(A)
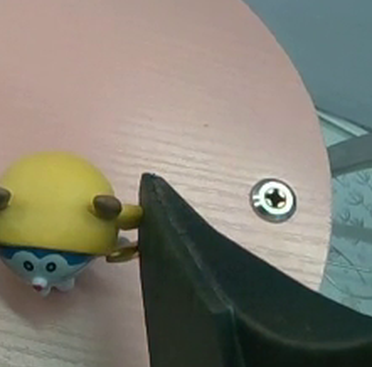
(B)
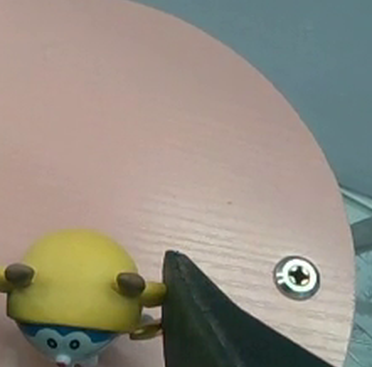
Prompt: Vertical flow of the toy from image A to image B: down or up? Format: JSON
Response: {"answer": "down"}

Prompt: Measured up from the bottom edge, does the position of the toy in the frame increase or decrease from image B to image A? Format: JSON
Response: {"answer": "increase"}

